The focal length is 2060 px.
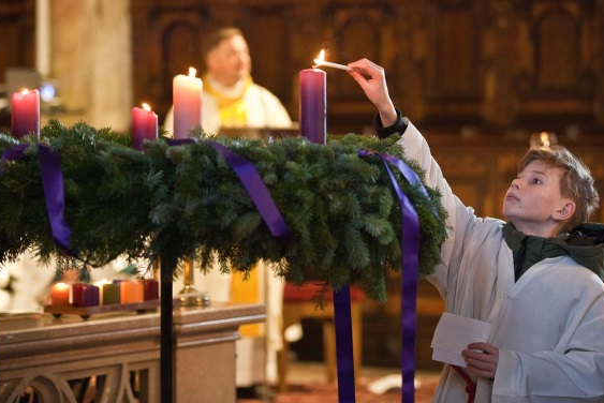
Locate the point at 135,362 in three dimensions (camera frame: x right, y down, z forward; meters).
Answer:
(-0.53, 0.51, 6.55)

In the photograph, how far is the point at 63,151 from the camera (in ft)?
13.1

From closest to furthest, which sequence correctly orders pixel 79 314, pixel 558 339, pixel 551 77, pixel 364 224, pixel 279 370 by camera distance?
pixel 364 224 < pixel 558 339 < pixel 79 314 < pixel 279 370 < pixel 551 77

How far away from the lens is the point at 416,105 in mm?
14876

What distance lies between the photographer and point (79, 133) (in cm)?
419

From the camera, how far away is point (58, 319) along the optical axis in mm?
6318

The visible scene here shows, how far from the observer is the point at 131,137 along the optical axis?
457 centimetres

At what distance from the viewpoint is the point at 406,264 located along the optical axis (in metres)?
3.84

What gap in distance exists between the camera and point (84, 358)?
6.19 metres

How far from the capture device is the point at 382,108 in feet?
15.9

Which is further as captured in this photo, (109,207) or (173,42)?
(173,42)

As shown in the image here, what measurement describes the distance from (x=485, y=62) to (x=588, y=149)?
4.87 ft

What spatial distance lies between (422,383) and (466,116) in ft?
9.15

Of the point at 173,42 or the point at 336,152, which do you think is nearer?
the point at 336,152

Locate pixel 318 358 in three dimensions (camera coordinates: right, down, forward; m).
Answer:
(0.11, 1.12, 14.65)

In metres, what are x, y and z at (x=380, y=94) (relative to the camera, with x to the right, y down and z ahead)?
(0.18, -0.25, 4.72)

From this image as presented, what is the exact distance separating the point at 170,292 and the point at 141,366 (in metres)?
2.13

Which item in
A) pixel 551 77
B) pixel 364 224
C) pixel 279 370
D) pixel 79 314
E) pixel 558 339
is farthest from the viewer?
pixel 551 77

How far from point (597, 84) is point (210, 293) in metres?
3.98

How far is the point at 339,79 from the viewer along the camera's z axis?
15001 millimetres

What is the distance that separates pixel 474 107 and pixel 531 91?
442 mm

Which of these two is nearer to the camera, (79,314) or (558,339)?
(558,339)

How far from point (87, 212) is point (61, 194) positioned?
0.06 metres
